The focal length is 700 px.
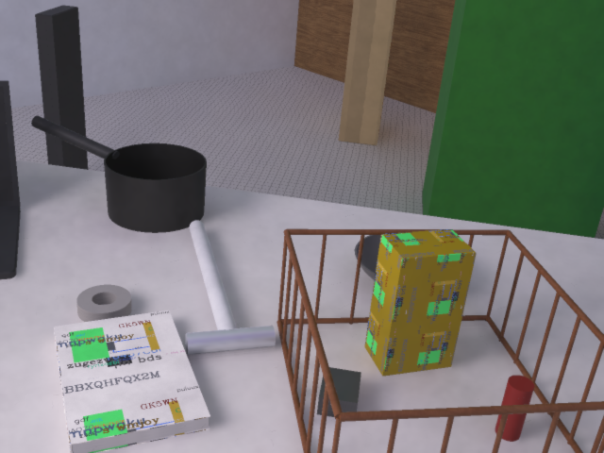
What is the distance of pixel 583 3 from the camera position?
240.2 cm

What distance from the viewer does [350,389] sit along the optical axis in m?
0.791

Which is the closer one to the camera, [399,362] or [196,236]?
[399,362]

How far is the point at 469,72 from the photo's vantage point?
2.559m

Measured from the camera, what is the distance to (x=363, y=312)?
98.2 cm

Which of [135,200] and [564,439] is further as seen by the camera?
[135,200]

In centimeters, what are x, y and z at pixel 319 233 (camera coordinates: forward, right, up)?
(88.0, 2.2, -0.9)

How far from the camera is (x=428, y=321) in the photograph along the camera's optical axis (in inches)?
32.98

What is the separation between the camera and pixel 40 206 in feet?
3.933

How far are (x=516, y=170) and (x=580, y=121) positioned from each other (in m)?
0.290

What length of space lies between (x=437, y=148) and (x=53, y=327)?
84.84 inches

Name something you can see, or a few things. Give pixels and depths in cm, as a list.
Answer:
- cylinder (515, 395): 74.7 cm
- pot (145, 195): 111.2 cm
- box (418, 300): 81.8 cm
- book (126, 382): 78.1 cm

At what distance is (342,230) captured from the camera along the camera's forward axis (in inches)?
34.82

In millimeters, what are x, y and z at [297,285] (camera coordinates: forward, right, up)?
(798, -5, -68)

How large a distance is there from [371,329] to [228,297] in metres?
0.221

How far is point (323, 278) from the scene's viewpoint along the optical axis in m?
1.056

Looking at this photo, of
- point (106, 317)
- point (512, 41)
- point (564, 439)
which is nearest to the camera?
point (564, 439)

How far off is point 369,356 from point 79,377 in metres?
0.354
